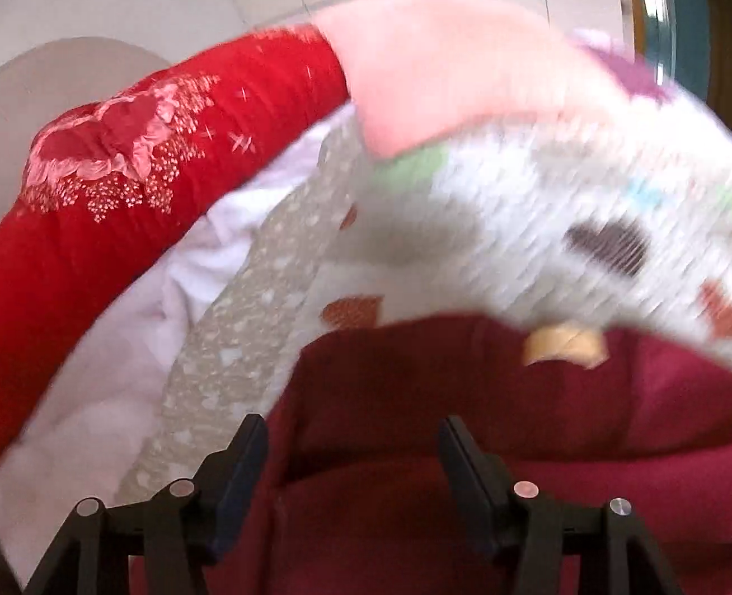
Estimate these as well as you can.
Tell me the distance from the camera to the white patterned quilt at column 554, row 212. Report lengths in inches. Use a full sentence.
The white patterned quilt at column 554, row 212 lies at roughly 10.0 inches from the camera.
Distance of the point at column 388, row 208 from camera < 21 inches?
yes
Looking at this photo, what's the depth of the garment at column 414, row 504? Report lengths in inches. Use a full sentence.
The distance between the camera and the garment at column 414, row 504 comes out to 4.9 inches.
